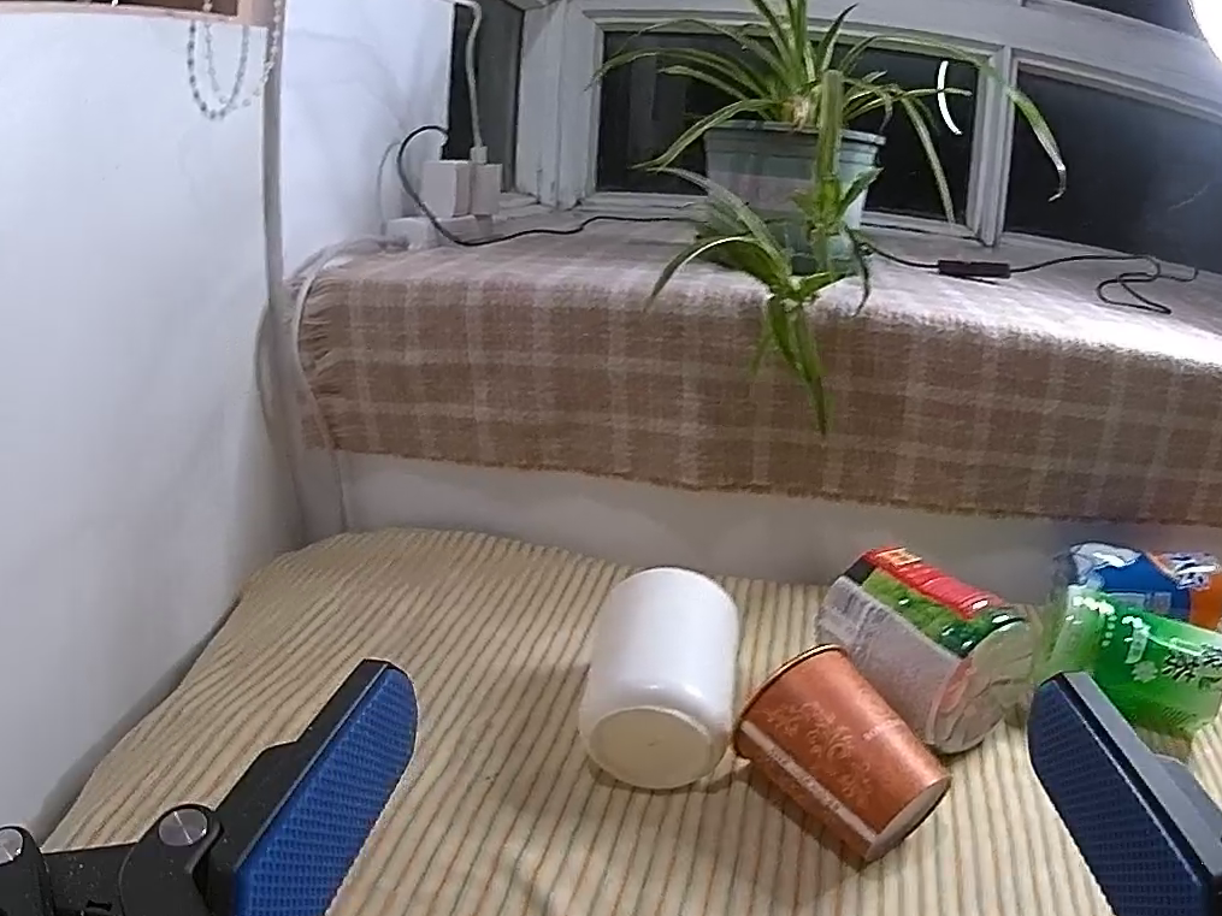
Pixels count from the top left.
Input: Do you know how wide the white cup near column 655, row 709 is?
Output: 2.8 inches
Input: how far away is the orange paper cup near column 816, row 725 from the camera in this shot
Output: 12.1 inches
